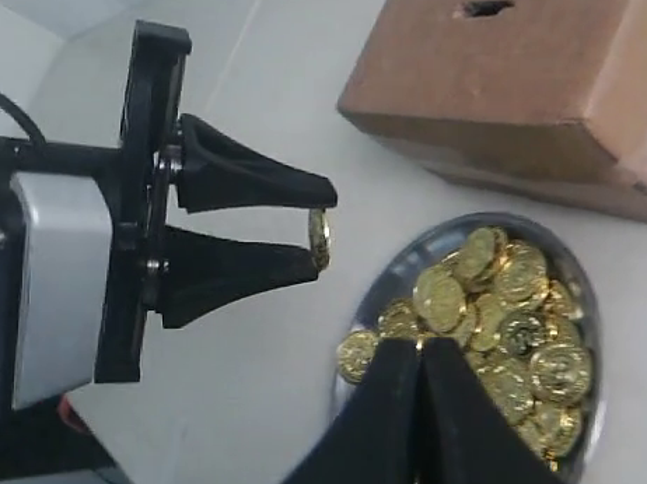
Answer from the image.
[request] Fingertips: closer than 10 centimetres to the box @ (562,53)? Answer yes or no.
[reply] no
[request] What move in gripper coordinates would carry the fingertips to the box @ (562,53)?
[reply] right: 6.6 centimetres, up: 2.6 centimetres, forward: 19.8 centimetres
